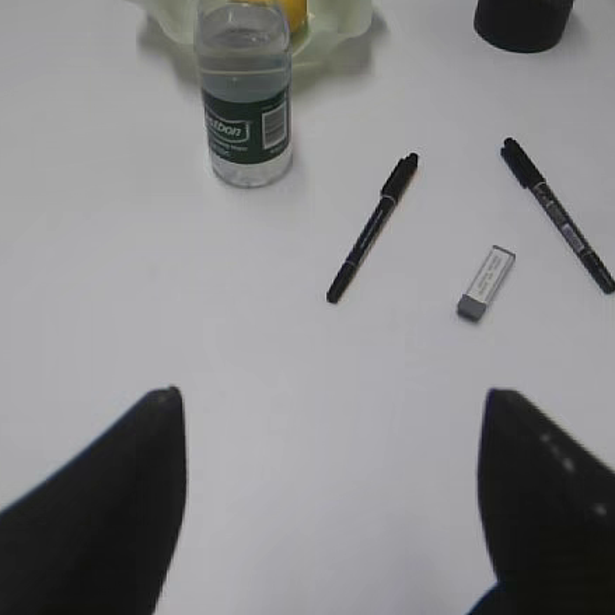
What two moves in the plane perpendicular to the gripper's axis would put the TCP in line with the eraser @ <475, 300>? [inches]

Aligning the claw with the eraser @ <475, 300> in the gripper's frame takes 3.6 inches to the right and 4.1 inches down.

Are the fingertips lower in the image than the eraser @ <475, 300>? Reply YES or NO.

YES.

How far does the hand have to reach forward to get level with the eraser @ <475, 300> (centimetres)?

Approximately 27.9 centimetres.

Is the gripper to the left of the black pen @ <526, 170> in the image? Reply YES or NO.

YES

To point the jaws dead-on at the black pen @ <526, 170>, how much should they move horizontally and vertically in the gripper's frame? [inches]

Move the gripper 5.7 inches to the right and 1.9 inches down.

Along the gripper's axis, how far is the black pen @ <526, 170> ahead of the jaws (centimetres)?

Close to 38.0 centimetres.

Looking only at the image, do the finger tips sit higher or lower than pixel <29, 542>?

In the image, the finger tips appear higher than pixel <29, 542>.

